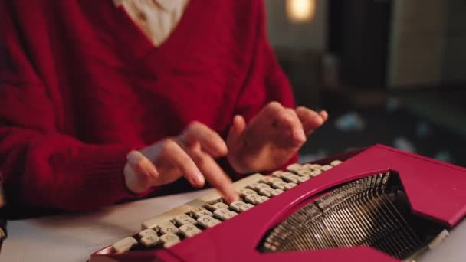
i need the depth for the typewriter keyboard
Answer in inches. 24.2
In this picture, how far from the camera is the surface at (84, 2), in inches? 31.9
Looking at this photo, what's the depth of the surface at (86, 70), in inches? 32.2
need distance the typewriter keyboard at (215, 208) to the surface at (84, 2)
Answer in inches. 13.5
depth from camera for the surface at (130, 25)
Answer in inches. 32.6
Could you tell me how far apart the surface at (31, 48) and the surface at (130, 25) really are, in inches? 5.0
